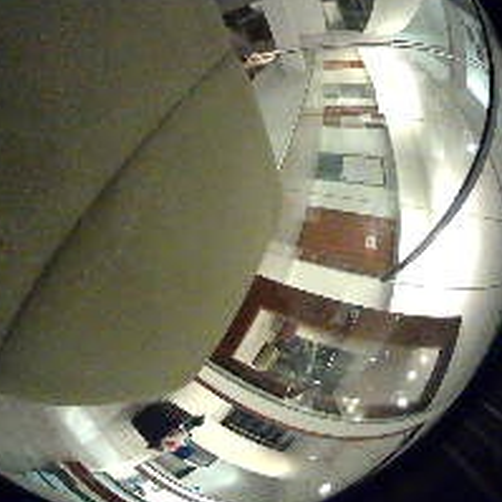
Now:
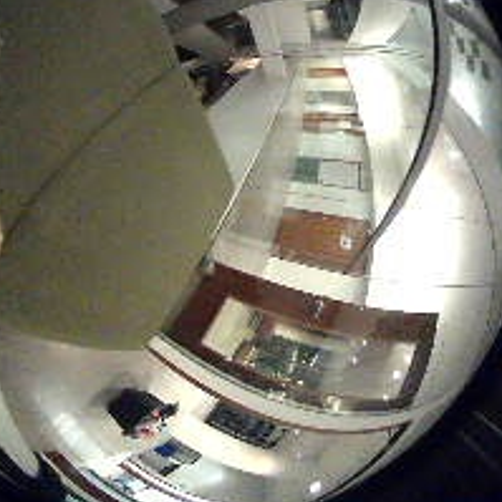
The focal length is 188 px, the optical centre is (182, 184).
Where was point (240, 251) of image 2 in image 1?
[267, 256]
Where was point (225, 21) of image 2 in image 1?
[240, 14]
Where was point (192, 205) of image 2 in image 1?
[243, 224]
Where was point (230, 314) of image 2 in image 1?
[256, 321]
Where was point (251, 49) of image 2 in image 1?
[266, 42]
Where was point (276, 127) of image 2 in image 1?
[298, 124]
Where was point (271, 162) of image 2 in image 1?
[294, 161]
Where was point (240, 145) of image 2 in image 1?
hidden
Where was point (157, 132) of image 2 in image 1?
[216, 140]
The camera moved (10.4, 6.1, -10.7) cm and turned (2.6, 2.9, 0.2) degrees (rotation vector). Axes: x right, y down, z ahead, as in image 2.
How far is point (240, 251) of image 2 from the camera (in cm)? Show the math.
Same point in image 1: (267, 256)
Lens distortion: too large to triangulate
Depth by eye ≈ 160.8 cm
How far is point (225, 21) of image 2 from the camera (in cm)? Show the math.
Same point in image 1: (240, 14)
Lens distortion: too large to triangulate
Depth by eye ≈ 420.6 cm
